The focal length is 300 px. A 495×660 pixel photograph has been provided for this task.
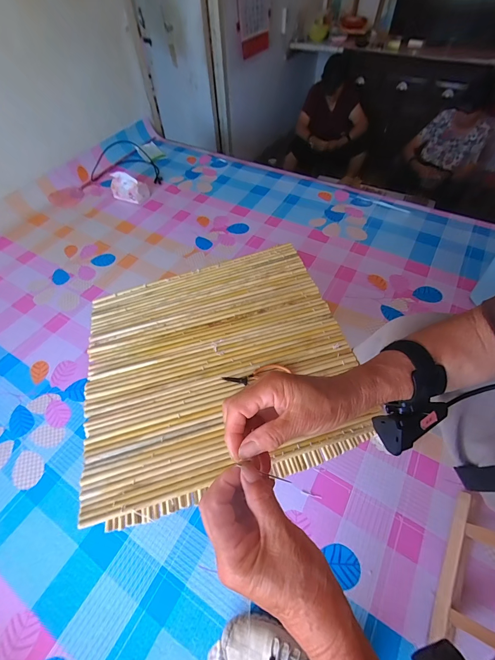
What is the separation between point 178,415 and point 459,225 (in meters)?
1.109

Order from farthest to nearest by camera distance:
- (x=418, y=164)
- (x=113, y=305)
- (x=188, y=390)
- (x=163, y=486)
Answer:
1. (x=418, y=164)
2. (x=113, y=305)
3. (x=188, y=390)
4. (x=163, y=486)

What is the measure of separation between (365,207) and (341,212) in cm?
8.7

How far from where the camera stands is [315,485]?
648 millimetres

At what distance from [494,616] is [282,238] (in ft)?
3.452

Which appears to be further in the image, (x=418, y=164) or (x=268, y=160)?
(x=268, y=160)

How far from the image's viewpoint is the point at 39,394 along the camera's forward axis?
78.1cm

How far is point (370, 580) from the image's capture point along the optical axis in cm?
55.6

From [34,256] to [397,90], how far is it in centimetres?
189.1

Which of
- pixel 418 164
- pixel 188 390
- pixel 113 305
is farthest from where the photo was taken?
pixel 418 164

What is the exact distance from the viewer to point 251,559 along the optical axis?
0.198 m

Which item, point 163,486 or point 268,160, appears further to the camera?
point 268,160

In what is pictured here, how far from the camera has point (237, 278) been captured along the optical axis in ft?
2.082

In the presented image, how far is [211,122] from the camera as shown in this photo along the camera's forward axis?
2.045 metres

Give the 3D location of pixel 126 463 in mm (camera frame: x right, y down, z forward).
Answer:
(-177, 195, 435)

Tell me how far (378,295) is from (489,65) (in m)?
1.316

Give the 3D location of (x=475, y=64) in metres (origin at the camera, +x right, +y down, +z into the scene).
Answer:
(1.030, -1.200, 1.340)

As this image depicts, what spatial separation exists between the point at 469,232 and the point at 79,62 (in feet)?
5.388

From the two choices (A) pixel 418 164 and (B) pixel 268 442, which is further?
(A) pixel 418 164

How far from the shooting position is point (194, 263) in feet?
3.484

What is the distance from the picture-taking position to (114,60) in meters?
1.291

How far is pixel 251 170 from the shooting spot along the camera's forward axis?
1290mm

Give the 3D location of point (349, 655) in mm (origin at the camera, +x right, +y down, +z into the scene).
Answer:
(62, 200, 182)
